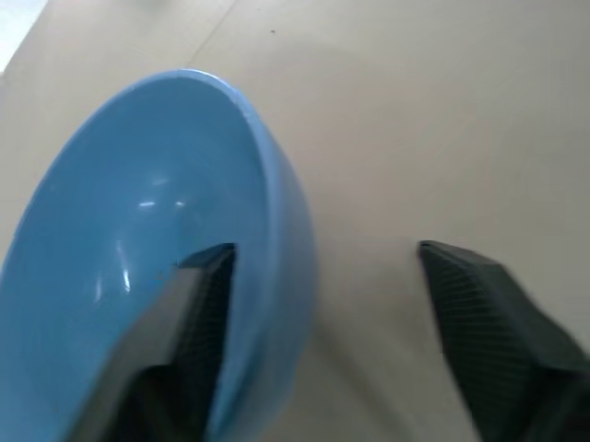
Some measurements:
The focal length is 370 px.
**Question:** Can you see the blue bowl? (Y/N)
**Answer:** Y.

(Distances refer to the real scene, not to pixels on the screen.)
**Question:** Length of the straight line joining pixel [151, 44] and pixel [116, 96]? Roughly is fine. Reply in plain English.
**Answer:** ~137 millimetres

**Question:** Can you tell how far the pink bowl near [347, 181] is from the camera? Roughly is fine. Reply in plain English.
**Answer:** No pink bowl in view, so I can't say.

